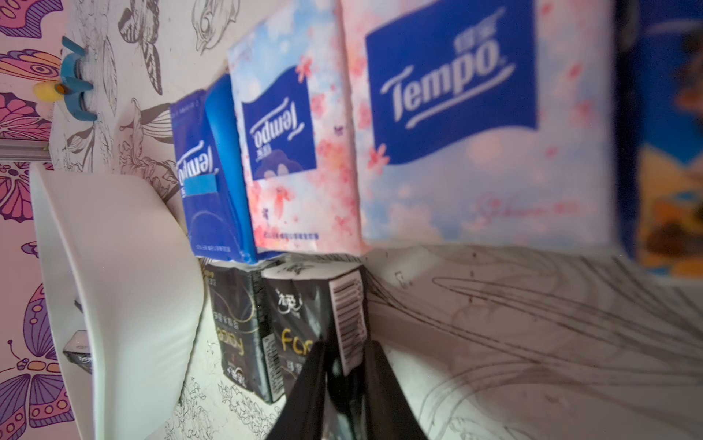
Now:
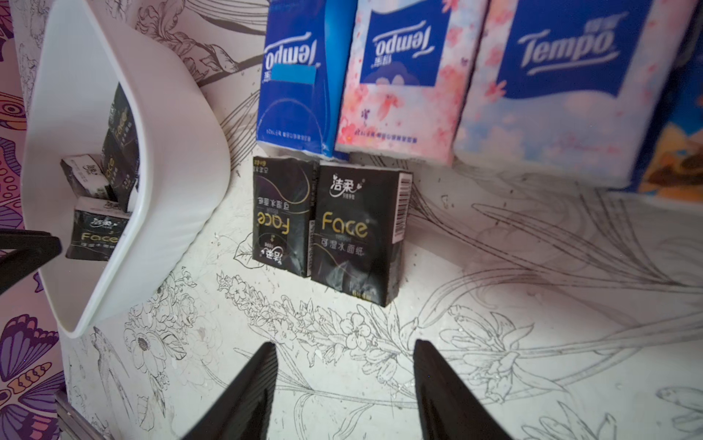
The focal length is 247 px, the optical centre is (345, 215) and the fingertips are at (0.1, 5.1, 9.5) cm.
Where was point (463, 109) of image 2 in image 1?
[357, 185]
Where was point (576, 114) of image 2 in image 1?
[487, 166]
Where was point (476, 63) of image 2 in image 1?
[353, 127]
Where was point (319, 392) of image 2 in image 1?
out of view
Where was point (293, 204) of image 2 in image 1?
[241, 322]
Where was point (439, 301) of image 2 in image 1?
[434, 412]
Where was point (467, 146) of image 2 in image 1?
[371, 233]
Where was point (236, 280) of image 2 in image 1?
[234, 391]
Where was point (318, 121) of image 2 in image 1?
[231, 229]
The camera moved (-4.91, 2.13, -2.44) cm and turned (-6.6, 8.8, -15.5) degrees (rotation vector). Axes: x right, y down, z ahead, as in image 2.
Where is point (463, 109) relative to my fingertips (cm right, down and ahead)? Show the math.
In image 1: (357, 185)
Lens distortion: small
Corrected for the turn = (357, 185) rotated by (6.6, -8.8, 15.5) degrees = (331, 155)
Shift in x = 331 − 463 = -132 px
Pixels from centre = 331 − 345 = -14 px
Depth = (focal length × move right − pixels from centre × move ahead) / shift = (247 × (-4.91) − (-14) × (-2.44)) / (-132) = (-1212.77 − 34.16) / (-132) = -1246.93 / (-132) = 9.4 cm
Right of the camera ≈ 4.5 cm
Down from the camera ≈ -3.8 cm
Offset = (right, down, depth) − fingertips = (4.5, -3.8, 9.4) − (0.1, 5.1, 9.5) = (4.4, -8.9, -0.1) cm
Between the fingers? no
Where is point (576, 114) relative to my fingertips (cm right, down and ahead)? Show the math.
In image 1: (487, 166)
Lens distortion: small
Corrected for the turn = (487, 166) rotated by (6.6, -8.8, 15.5) degrees = (454, 174)
Shift in x = 454 − 576 = -122 px
Pixels from centre = 454 − 345 = 109 px
Depth = (focal length × move right − pixels from centre × move ahead) / shift = (247 × (-4.91) − 109 × (-2.44)) / (-122) = (-1212.77 − (-265.96)) / (-122) = -946.81 / (-122) = 7.8 cm
Right of the camera ≈ 7.4 cm
Down from the camera ≈ -3.0 cm
Offset = (right, down, depth) − fingertips = (7.4, -3.0, 7.8) − (0.1, 5.1, 9.5) = (7.3, -8.1, -1.7) cm
Between the fingers? no
